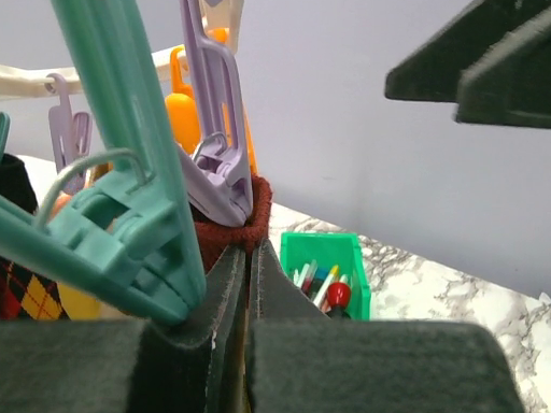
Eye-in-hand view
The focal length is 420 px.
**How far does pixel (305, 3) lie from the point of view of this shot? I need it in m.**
0.73 m

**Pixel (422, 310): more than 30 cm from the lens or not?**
yes

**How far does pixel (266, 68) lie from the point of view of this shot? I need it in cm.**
83 cm

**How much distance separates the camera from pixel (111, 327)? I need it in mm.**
34 mm

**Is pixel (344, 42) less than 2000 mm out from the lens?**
yes

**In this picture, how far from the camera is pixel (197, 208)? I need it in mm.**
135 mm

